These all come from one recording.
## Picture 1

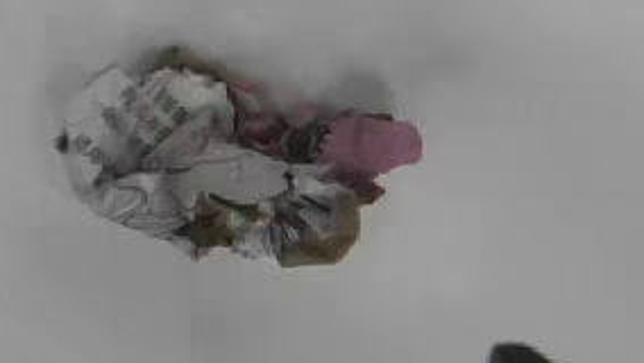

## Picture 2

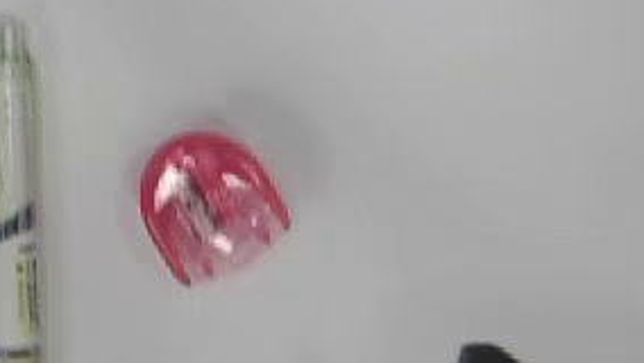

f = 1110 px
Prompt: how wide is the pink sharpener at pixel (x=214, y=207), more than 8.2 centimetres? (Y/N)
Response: N

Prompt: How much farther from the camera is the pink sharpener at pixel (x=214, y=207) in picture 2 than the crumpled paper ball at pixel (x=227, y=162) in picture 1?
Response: 11.1 centimetres

